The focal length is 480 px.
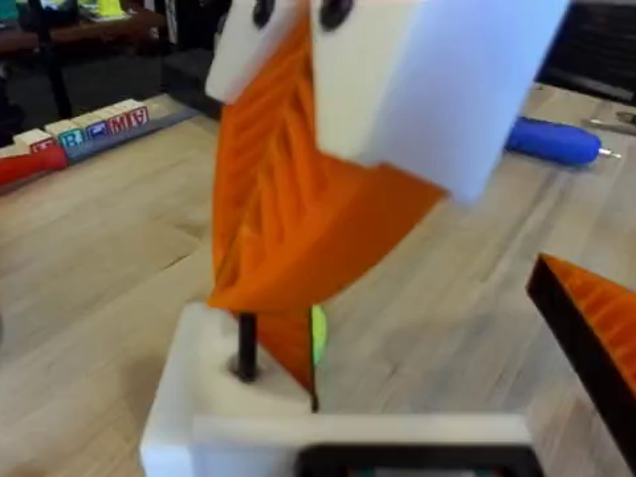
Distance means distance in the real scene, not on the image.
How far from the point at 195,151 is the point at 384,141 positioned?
0.534 metres

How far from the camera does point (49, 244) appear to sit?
0.437 metres

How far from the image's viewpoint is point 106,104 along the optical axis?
2697 mm

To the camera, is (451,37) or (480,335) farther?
(480,335)

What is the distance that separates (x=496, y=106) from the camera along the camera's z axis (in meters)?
0.101

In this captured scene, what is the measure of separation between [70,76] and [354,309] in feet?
10.594

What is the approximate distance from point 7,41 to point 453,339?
1.369 metres

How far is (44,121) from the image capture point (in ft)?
8.228

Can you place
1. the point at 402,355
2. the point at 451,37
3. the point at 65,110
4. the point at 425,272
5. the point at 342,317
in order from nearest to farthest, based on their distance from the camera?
1. the point at 451,37
2. the point at 402,355
3. the point at 342,317
4. the point at 425,272
5. the point at 65,110

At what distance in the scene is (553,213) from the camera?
1.741 feet

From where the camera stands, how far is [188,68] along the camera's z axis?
0.659m

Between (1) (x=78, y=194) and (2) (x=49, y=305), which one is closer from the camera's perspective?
(2) (x=49, y=305)

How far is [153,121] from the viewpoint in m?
0.639

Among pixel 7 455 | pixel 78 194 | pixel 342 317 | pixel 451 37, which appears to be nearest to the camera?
pixel 451 37

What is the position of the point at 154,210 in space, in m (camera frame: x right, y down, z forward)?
(-0.167, -0.029, 0.489)

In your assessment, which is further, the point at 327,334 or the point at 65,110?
the point at 65,110

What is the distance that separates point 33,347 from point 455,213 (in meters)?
0.406

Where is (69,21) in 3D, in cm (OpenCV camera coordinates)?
(-68.7, -59.9, 132.7)

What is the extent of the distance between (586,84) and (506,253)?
1.436 meters

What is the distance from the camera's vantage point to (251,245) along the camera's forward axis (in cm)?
13.1

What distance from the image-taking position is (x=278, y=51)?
14.8cm

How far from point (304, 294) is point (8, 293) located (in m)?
0.359

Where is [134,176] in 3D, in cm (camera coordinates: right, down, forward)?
(-20.6, -6.9, 53.8)
